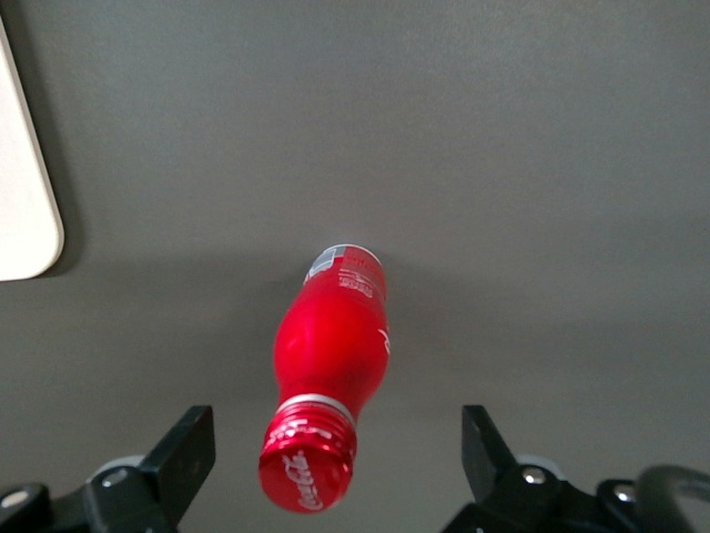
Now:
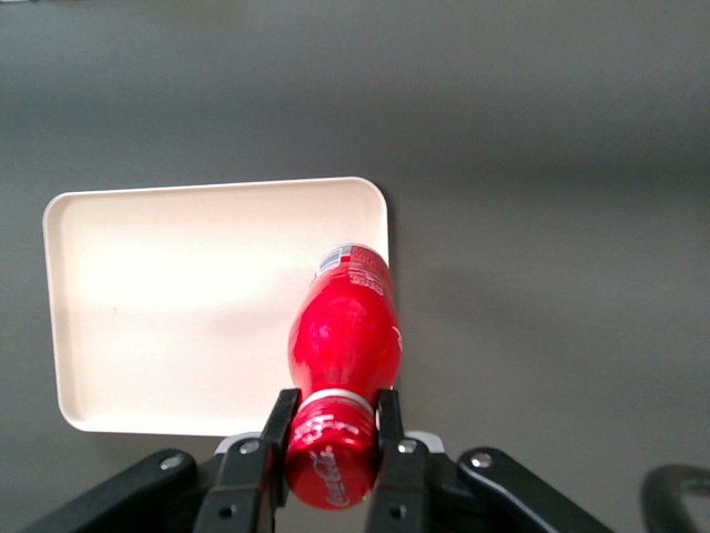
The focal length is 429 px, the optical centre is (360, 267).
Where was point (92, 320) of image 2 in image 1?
out of view
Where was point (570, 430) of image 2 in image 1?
[318, 221]
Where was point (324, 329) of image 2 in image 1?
moved
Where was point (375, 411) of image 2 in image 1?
on the gripper
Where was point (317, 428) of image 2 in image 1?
moved
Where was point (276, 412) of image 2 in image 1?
on the gripper
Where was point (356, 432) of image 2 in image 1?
moved
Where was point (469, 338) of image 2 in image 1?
[147, 89]
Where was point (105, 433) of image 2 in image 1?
out of view
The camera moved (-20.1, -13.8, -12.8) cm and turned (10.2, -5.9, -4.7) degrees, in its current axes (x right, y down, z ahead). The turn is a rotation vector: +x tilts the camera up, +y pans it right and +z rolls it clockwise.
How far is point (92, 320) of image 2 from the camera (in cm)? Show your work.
Match in image 1: out of view, so can't triangulate
Estimated depth: about 46.2 cm
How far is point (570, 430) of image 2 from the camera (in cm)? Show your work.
Match in image 1: (318, 221)
Lens distortion: small
With the camera's turn undone = (318, 221) rotated by (-10.2, 5.9, 4.7) degrees = (363, 296)
Disparity in x = 363 - 570 = -207 px
Pixels from centre = 363 - 360 = 3 px
Depth = (focal length * move right - pixels from centre * move ahead) / disparity = (429 * (-20.1) - 3 * (-12.8)) / (-207) = (-8622.9 - (-38.4)) / (-207) = -8584.5 / (-207) = 41.5 cm
